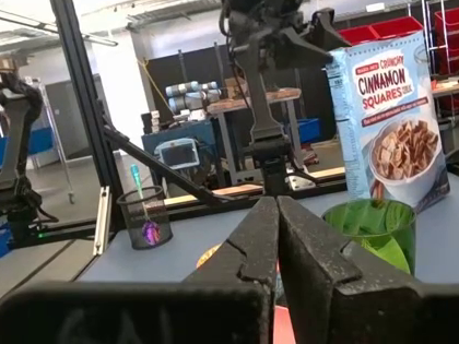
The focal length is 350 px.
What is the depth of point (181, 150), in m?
2.880
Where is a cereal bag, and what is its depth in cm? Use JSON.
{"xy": [377, 70], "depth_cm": 50.8}
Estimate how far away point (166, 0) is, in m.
4.995
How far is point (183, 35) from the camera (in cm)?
517.6
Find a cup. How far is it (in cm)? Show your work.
Position in the image: (146, 218)
Endpoints: (138, 191), (156, 246)
Size in the image = √((156 - 138)² + (246 - 191)²) = 58 px
Real size ≈ 11.4 cm
Distance = focal length × real size / size in the image = 350 × 11.4 / 58 = 68.8 cm
